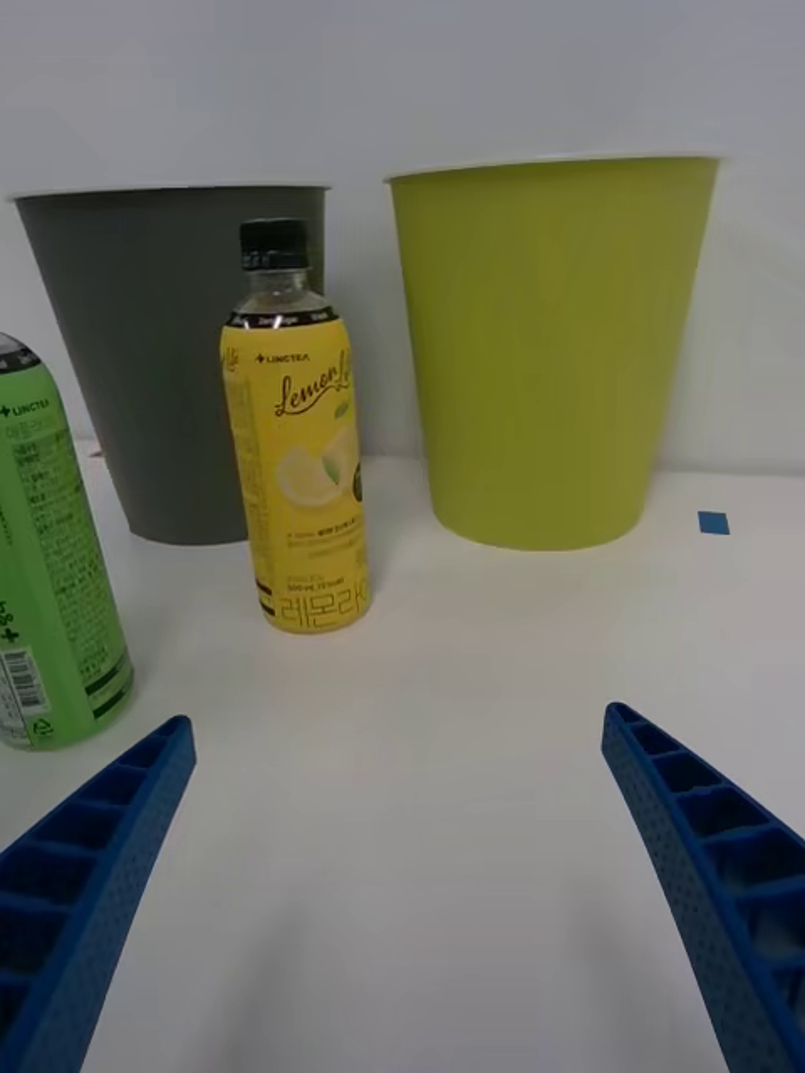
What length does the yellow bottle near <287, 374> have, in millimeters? 206
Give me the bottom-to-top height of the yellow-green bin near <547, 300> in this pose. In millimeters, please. 225
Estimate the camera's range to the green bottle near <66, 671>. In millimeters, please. 276
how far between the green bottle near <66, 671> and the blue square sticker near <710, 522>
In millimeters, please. 420
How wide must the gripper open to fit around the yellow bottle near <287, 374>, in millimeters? 59
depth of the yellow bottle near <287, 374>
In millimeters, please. 299
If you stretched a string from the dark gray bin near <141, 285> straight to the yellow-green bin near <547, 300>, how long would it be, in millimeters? 233
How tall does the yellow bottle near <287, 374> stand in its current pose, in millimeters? 203
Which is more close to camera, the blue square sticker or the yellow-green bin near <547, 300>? yellow-green bin
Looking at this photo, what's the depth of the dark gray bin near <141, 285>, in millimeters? 380
